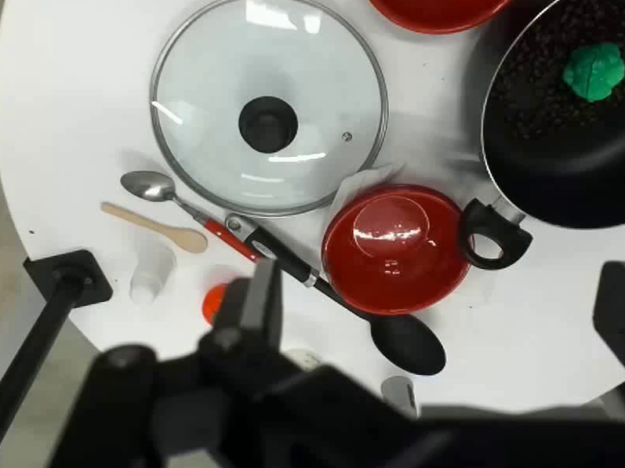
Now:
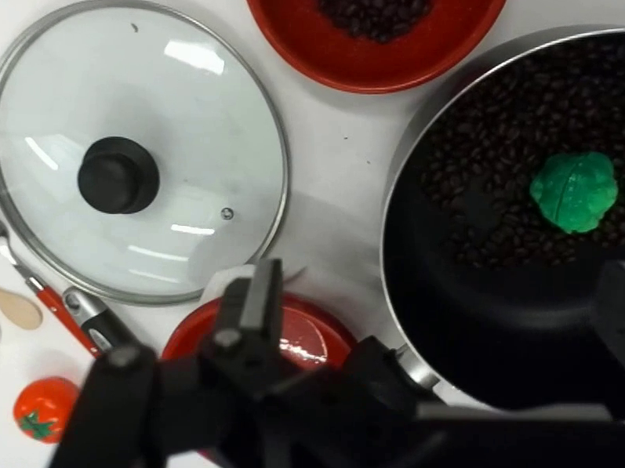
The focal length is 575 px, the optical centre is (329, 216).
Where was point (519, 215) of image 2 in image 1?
[554, 95]
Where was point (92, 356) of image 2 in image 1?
[252, 262]
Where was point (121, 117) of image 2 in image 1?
[257, 81]
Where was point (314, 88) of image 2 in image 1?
[398, 32]
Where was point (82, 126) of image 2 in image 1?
[227, 93]
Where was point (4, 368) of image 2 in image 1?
[181, 285]
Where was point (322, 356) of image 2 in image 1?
[426, 224]
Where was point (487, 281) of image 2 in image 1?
[535, 147]
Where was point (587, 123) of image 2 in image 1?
[596, 22]
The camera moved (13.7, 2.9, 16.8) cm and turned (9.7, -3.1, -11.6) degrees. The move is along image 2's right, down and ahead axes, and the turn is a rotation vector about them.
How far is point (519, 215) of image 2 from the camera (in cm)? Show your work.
Match in image 1: (554, 95)
Lens distortion: small
Without the rotation = (554, 95) rotated by (-9.7, 3.1, 11.6) degrees = (597, 243)
Disparity in x = 597 - 519 = 78 px
Pixels from centre = 597 - 329 = 268 px
Depth = (focal length * move right - pixels from centre * move ahead) / disparity = (575 * 13.7 - 268 * 16.8) / 78 = (7877.5 - 4502.4) / 78 = 3375.1 / 78 = 43.3 cm
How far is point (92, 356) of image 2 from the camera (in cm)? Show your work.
Match in image 1: (252, 262)
Lens distortion: small
Without the rotation = (252, 262) rotated by (-9.7, 3.1, 11.6) degrees = (264, 347)
Disparity in x = 264 - 92 = 172 px
Pixels from centre = 264 - 329 = -65 px
Depth = (focal length * move right - pixels from centre * move ahead) / disparity = (575 * 13.7 - (-65) * 16.8) / 172 = (7877.5 - (-1092)) / 172 = 8969.5 / 172 = 52.1 cm
